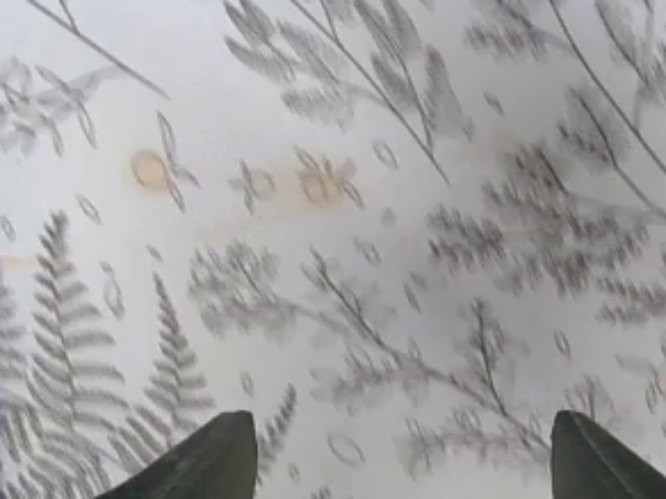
The camera depth at the surface at <80, 438> is 239 mm.
The surface at <338, 23> sits 207 mm from the camera.
In camera coordinates, the surface at <110, 210> has a depth of 226 mm.
